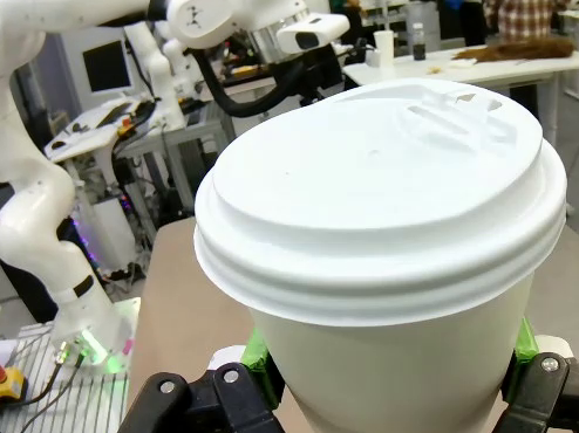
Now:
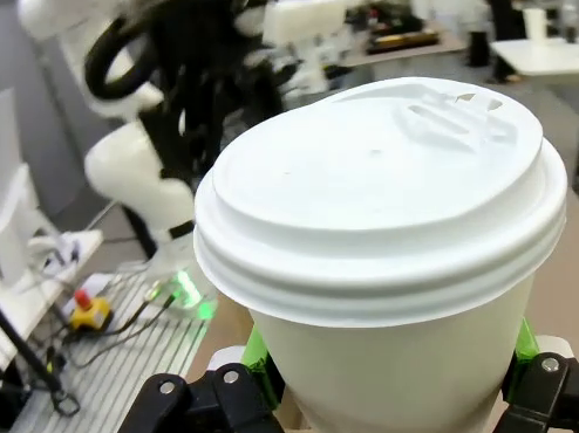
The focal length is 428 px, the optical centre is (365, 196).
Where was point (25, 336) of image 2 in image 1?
out of view
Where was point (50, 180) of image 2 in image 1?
out of view
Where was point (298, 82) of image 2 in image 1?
[157, 120]
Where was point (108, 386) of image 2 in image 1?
out of view
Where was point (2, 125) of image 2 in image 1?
out of view
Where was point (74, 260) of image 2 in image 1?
out of view
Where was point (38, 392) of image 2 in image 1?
out of view
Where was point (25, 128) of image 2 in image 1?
out of view
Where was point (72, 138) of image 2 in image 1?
out of view
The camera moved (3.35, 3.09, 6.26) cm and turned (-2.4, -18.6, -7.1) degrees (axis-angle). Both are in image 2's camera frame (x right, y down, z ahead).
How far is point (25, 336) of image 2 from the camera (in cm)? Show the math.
In image 1: out of view, so can't triangulate
Depth ~ 67.3 cm
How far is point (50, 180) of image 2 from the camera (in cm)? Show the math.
In image 1: out of view, so can't triangulate
Depth ~ 303.0 cm
